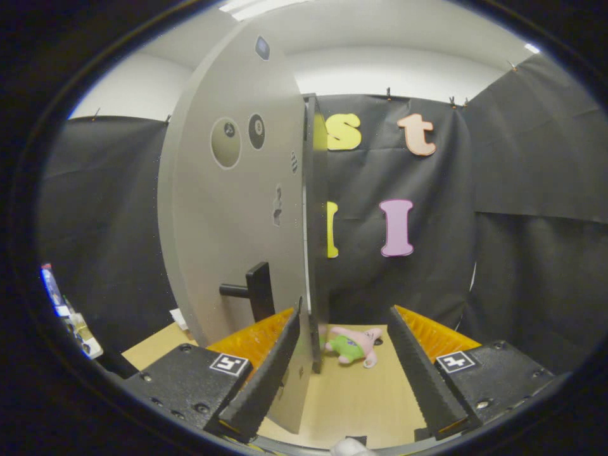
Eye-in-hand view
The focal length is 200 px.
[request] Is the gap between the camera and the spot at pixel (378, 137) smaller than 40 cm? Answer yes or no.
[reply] no
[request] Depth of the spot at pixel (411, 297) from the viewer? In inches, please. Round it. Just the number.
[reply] 30
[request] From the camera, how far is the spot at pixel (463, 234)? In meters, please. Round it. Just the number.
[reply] 0.69
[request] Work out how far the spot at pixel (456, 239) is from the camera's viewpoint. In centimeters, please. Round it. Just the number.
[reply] 70
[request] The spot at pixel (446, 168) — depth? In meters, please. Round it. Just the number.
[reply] 0.69
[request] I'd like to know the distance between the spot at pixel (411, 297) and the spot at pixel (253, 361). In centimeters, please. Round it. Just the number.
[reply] 88
